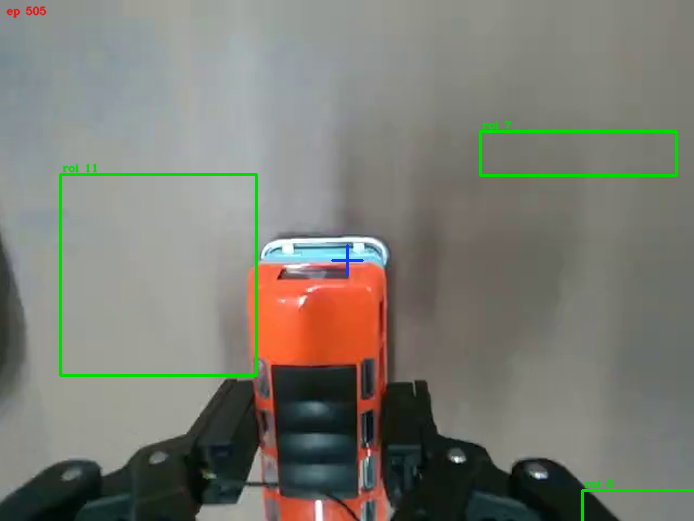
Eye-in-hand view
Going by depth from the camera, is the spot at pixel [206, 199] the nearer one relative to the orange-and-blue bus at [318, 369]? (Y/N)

N

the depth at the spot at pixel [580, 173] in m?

0.169

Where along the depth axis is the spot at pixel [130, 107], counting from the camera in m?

0.168

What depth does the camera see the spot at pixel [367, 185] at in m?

0.172

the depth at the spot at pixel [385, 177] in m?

0.172

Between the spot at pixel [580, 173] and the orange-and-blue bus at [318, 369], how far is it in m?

0.131

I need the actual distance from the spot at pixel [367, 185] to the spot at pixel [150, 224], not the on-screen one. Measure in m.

0.094

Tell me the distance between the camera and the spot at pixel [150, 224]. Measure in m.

0.178

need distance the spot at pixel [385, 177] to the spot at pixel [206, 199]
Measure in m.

0.075

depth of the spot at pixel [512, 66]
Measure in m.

0.162

